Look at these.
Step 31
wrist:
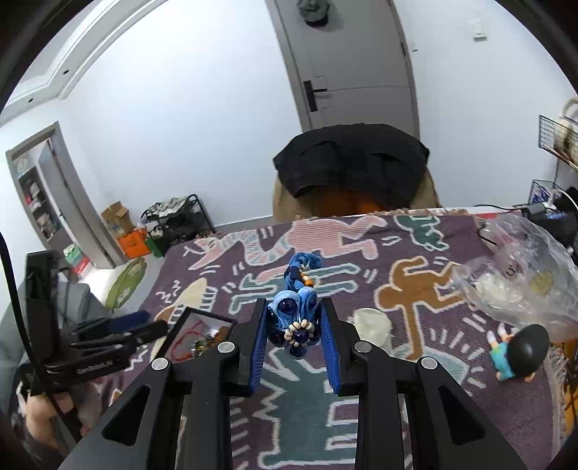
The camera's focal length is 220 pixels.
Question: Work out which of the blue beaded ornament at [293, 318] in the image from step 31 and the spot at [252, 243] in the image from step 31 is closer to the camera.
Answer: The nearer one is the blue beaded ornament at [293, 318] in the image from step 31.

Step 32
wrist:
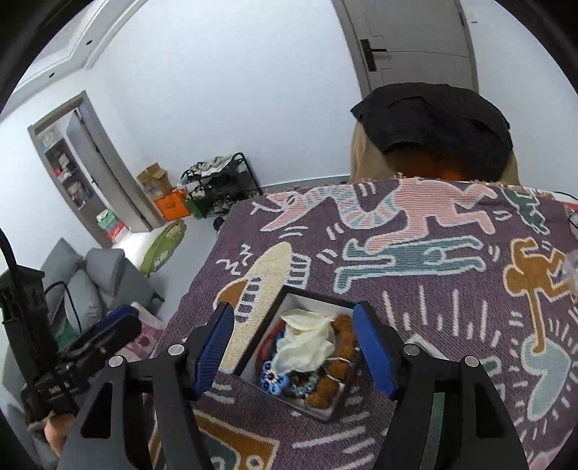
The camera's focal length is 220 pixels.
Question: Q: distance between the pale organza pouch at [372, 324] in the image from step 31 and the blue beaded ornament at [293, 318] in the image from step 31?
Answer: I'd say 19.9 centimeters.

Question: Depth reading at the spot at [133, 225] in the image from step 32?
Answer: It's about 253.4 centimeters away.

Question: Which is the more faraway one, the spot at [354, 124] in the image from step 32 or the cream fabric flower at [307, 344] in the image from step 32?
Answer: Probably the spot at [354, 124] in the image from step 32.

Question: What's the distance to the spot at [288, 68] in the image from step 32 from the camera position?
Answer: 113.6 centimeters, roughly.

